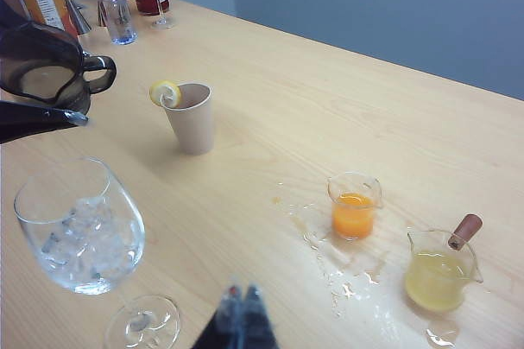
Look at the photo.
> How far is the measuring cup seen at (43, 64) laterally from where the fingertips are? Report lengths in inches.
Close to 7 in to the left.
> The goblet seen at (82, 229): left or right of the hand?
Left, I think.
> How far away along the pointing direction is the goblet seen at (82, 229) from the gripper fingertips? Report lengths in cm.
Roughly 15 cm.
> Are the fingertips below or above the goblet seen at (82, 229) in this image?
In the image, the fingertips are below the goblet seen at (82, 229).
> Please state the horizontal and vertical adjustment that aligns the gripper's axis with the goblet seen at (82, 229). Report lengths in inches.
The alignment correction needed for the goblet seen at (82, 229) in the gripper's frame is 6 in to the left and 5 in down.
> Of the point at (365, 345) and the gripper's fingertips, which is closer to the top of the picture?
The gripper's fingertips are closer to the top edge than the point at (365, 345).
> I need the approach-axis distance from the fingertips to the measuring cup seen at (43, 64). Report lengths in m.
The measuring cup seen at (43, 64) is 0.21 m ahead.
